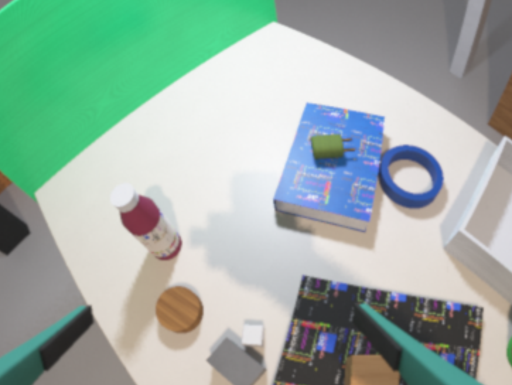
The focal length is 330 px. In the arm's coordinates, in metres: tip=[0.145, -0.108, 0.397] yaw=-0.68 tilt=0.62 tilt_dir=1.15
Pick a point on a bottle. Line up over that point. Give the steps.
Bottle: pixel (146, 222)
Where the gripper would land, going straight down: (277, 362)
Offset right in the picture ≈ -0.135 m
Offset up in the picture ≈ 0.152 m
Picture right, in the arm's axes = (cos(yaw), sin(yaw)) = (cos(-0.68), sin(-0.68)) = (0.778, -0.629)
Picture up, in the arm's axes = (-sin(yaw), cos(yaw)) = (0.629, 0.778)
Move = offset right × picture right + offset up × picture up = -0.135 × (0.778, -0.629) + 0.152 × (0.629, 0.778) = (-0.009, 0.203) m
New position = tip + move = (0.145, -0.108) + (-0.009, 0.203) = (0.136, 0.095) m
Length of the move = √((-0.009)² + 0.203²) = 0.203 m
Lined up before moving (within 0.02 m)? 0.203 ≥ 0.02, so no
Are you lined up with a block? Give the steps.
Block: pixel (253, 336)
Where the gripper would land, going straight down: (277, 362)
Offset right in the picture ≈ -0.024 m
Offset up in the picture ≈ 0.032 m
Picture right, in the arm's axes = (cos(yaw), sin(yaw)) = (cos(-0.68), sin(-0.68)) = (0.778, -0.629)
Picture up, in the arm's axes = (-sin(yaw), cos(yaw)) = (0.629, 0.778)
Move = offset right × picture right + offset up × picture up = -0.024 × (0.778, -0.629) + 0.032 × (0.629, 0.778) = (0.001, 0.040) m
New position = tip + move = (0.145, -0.108) + (0.001, 0.040) = (0.146, -0.068) m
Length of the move = √(0.001² + 0.040²) = 0.040 m
Lined up (within 0.02 m)? 0.040 ≥ 0.02, so no
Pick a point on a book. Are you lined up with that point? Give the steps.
Book: pixel (335, 338)
Where the gripper would land, going straight down: (277, 362)
Offset right in the picture ≈ 0.070 m
Offset up in the picture ≈ 0.021 m
Picture right, in the arm's axes = (cos(yaw), sin(yaw)) = (cos(-0.68), sin(-0.68)) = (0.778, -0.629)
Picture up, in the arm's axes = (-sin(yaw), cos(yaw)) = (0.629, 0.778)
Move = offset right × picture right + offset up × picture up = 0.070 × (0.778, -0.629) + 0.021 × (0.629, 0.778) = (0.068, -0.028) m
New position = tip + move = (0.145, -0.108) + (0.068, -0.028) = (0.213, -0.136) m
Length of the move = √(0.068² + (-0.028)²) = 0.074 m
Lined up (within 0.02 m)? 0.074 ≥ 0.02, so no
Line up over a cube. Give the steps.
Cube: pixel (369, 381)
Where the gripper would land, going straight down: (277, 362)
Offset right in the picture ≈ 0.096 m
Offset up in the picture ≈ -0.033 m
Picture right, in the arm's axes = (cos(yaw), sin(yaw)) = (cos(-0.68), sin(-0.68)) = (0.778, -0.629)
Picture up, in the arm's axes = (-sin(yaw), cos(yaw)) = (0.629, 0.778)
Move = offset right × picture right + offset up × picture up = 0.096 × (0.778, -0.629) + (-0.033) × (0.629, 0.778) = (0.054, -0.086) m
New position = tip + move = (0.145, -0.108) + (0.054, -0.086) = (0.199, -0.194) m
Length of the move = √(0.054² + (-0.086)²) = 0.102 m
Lined up before moving (within 0.02 m)? 0.102 ≥ 0.02, so no
